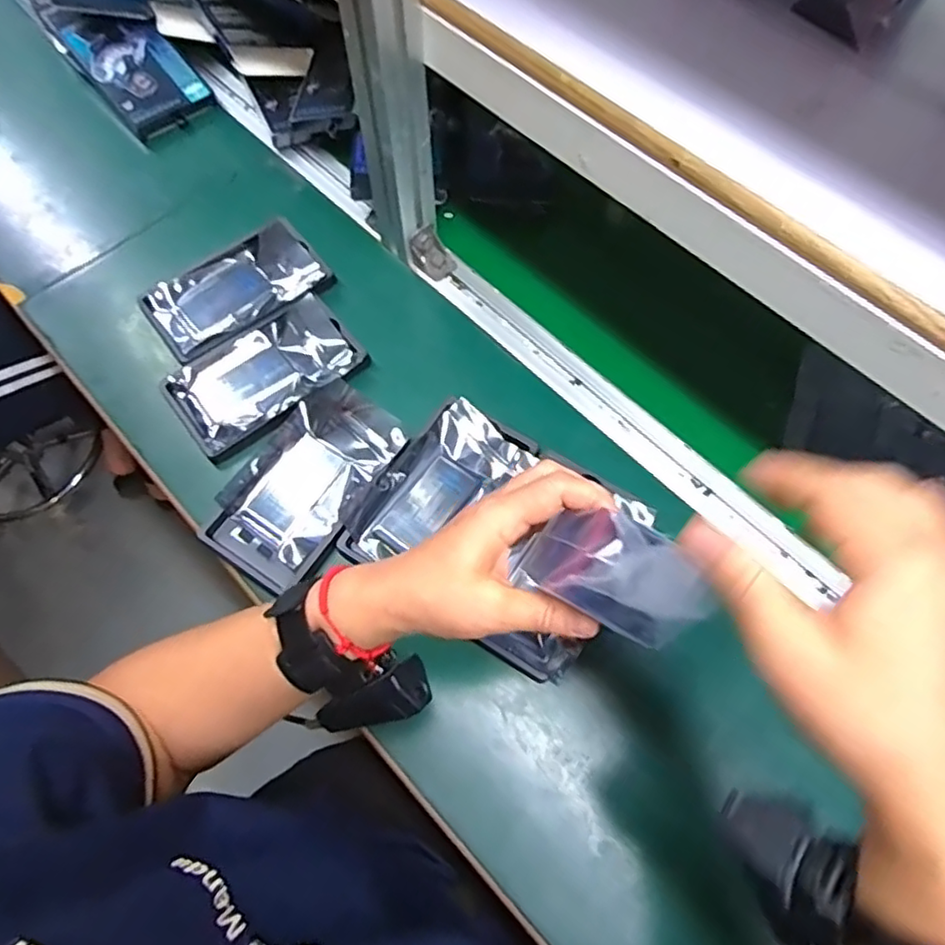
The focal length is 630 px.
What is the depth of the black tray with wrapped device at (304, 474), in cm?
51.0
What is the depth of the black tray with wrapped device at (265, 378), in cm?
54.8
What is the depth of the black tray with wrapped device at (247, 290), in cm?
58.6
